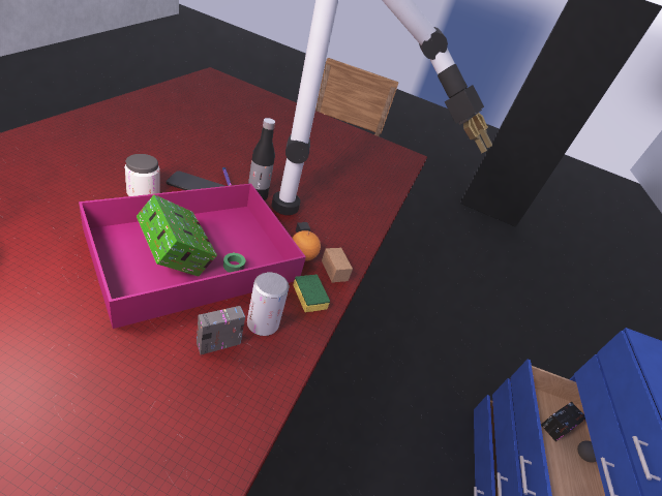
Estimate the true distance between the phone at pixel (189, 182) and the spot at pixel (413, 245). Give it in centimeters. Around 175.1 cm.
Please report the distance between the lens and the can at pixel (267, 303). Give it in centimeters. Estimated at 77.4 cm.
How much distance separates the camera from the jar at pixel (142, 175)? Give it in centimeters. 101.1 cm or so.
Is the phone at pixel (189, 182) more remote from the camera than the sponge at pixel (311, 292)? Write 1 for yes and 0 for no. 1
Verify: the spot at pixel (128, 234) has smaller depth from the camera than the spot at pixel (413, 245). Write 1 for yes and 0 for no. 1
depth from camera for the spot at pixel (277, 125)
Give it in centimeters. Looks like 159.0 cm.
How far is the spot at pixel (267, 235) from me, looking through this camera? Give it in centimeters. Roughly 107.5 cm.
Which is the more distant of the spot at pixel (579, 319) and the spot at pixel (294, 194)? I think the spot at pixel (579, 319).
